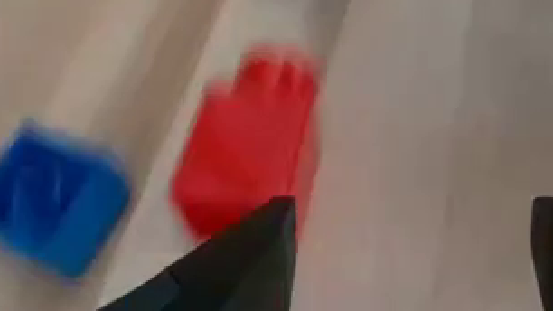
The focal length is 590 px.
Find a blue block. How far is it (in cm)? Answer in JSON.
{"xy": [46, 197], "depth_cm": 16.1}
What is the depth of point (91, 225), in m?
0.163
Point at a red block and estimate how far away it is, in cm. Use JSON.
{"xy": [248, 138], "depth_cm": 15.6}
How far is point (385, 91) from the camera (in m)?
0.202
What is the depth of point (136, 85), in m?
0.206
